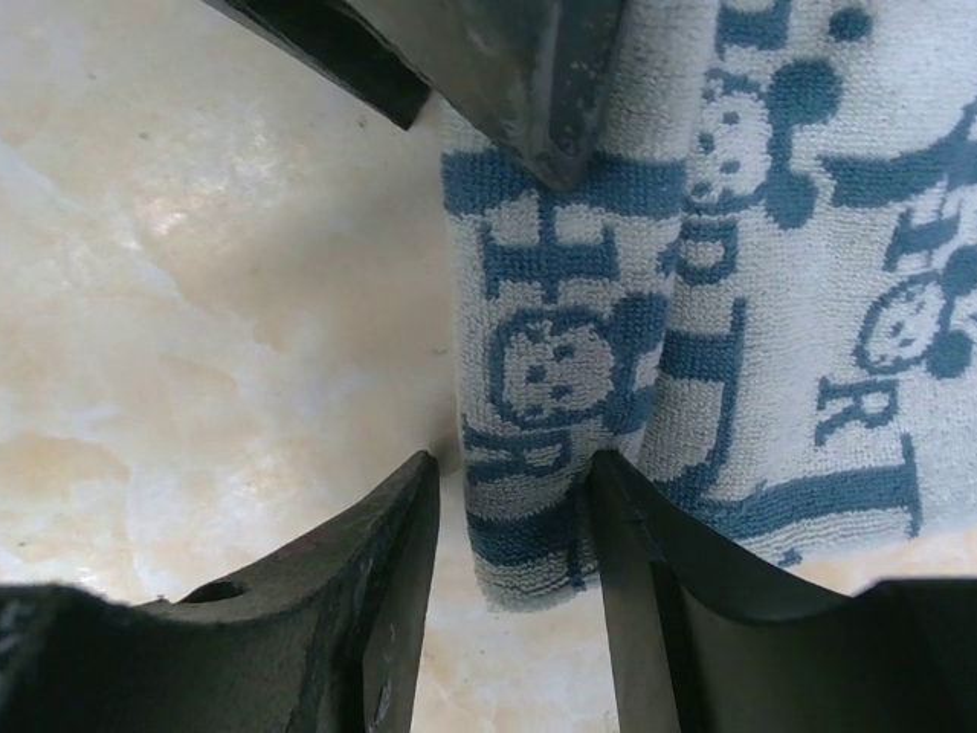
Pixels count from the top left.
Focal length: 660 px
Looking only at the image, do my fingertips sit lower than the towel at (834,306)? yes
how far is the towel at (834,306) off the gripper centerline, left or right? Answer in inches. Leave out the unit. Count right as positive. 2.7
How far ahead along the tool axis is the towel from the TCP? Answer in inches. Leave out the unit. 0.8
